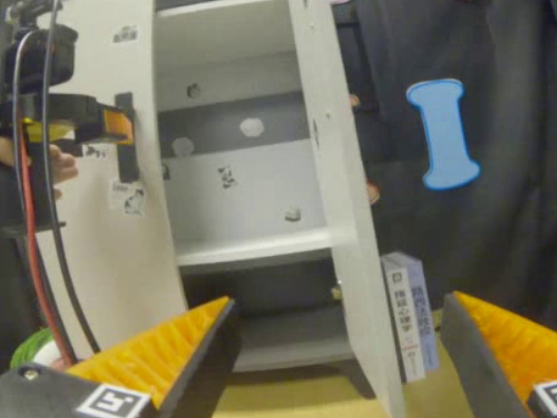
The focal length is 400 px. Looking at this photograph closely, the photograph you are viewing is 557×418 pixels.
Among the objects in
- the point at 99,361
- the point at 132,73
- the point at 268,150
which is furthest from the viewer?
the point at 268,150

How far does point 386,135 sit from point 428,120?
0.118m

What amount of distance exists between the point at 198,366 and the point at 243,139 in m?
0.773

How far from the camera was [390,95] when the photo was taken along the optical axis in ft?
2.970

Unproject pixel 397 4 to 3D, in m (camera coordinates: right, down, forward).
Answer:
(0.312, -0.617, 0.875)

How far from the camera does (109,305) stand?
0.572 m

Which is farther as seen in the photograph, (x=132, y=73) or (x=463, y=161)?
(x=463, y=161)

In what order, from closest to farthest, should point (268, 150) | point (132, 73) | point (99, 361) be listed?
point (99, 361)
point (132, 73)
point (268, 150)

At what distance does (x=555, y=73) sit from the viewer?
82.0 cm

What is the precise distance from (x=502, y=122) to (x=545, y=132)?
5.39 inches

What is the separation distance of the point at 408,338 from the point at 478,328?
566 mm

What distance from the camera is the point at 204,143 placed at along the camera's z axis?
0.856 m

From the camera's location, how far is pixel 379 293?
0.310m

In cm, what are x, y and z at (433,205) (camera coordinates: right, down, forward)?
(38.8, -0.2, 93.3)

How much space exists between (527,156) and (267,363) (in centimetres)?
83.8

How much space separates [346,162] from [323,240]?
0.273 metres

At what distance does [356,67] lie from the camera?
0.908m

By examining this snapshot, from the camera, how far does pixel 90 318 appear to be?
57.4 cm

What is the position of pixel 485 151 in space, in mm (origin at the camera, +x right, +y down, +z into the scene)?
(535, -154, 900)

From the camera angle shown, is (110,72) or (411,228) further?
(411,228)

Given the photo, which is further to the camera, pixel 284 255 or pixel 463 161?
pixel 463 161

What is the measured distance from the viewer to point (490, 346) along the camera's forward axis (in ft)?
0.360

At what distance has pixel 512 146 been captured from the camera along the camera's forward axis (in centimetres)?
87.3
